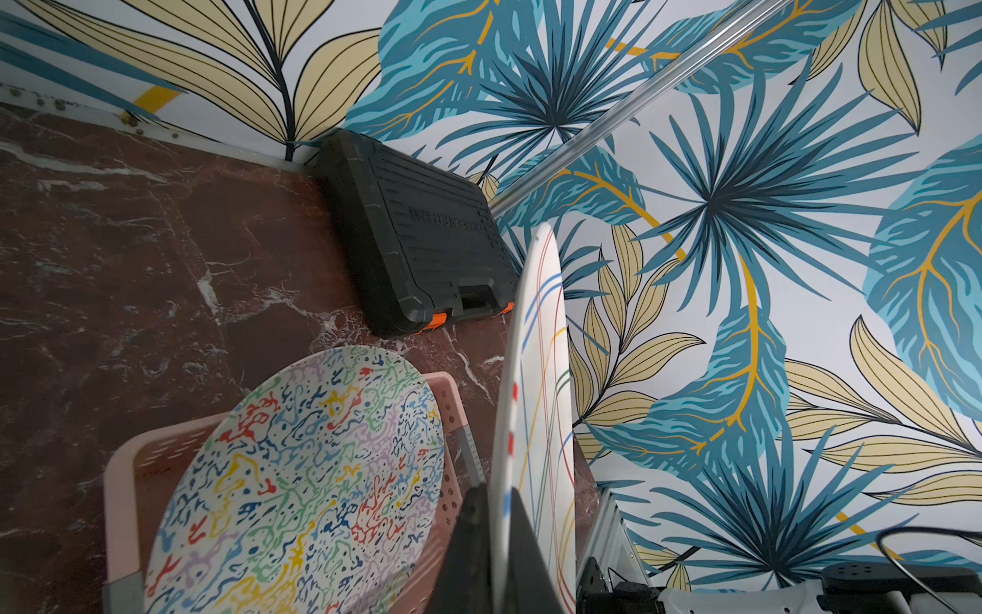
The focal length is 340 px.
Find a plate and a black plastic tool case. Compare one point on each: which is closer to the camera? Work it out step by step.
Plate: pixel (298, 521), depth ≈ 27.1 cm
Black plastic tool case: pixel (417, 228), depth ≈ 50.8 cm
Compare the depths: 27.1 < 50.8
Answer: plate
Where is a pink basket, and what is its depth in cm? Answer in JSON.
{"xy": [148, 463], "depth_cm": 20.8}
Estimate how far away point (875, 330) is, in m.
0.593
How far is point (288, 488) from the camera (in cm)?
26.5
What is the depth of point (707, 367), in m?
0.721
